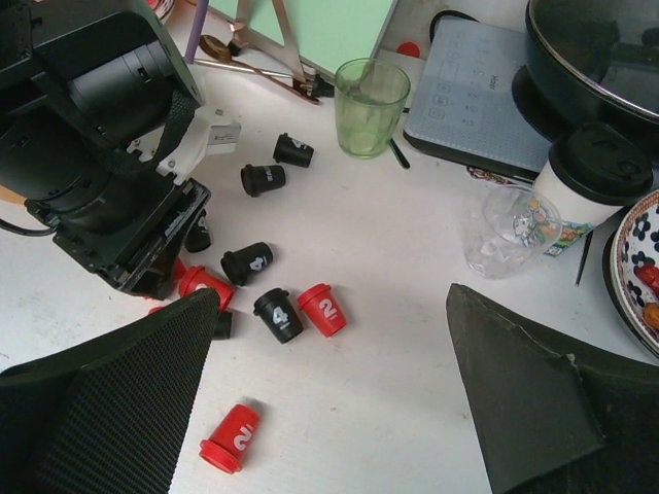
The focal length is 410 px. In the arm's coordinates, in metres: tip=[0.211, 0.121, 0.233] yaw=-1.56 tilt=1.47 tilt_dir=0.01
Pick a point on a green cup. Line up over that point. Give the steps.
Green cup: pixel (372, 86)
Where the gripper would land: (316, 422)
Gap right in the picture ≈ 0.058 m
Gap up in the picture ≈ 0.357 m
Picture right, in the arm's axes = (cos(yaw), sin(yaw)) = (cos(-1.56), sin(-1.56)) = (0.011, -1.000)
Picture up, in the arm's axes = (-sin(yaw), cos(yaw)) = (1.000, 0.011)
Move = gap right × picture right + gap up × picture up = 0.058 × (0.011, -1.000) + 0.357 × (1.000, 0.011) = (0.358, -0.054) m
Target = tip + move = (0.211, 0.121) + (0.358, -0.054) = (0.569, 0.067) m
Distance to move = √(0.358² + (-0.054)²) = 0.362 m
Lined up to begin with (within 0.02 m)? 0.362 ≥ 0.02, so no
